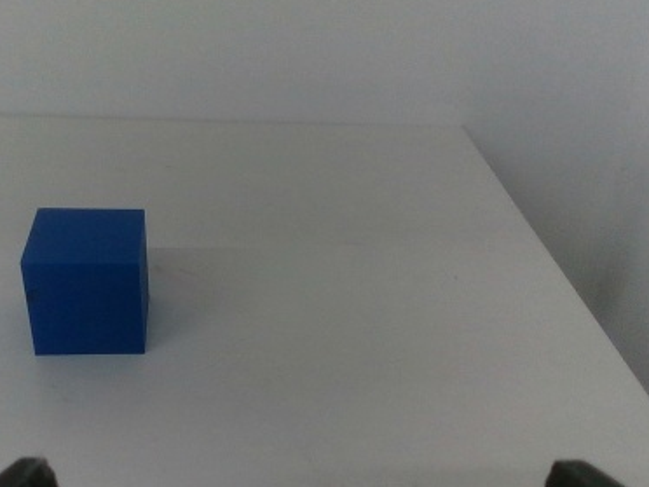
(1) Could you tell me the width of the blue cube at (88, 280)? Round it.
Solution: That'd be about 5 centimetres.
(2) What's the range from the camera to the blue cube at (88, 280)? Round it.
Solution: Somewhere near 36 centimetres.
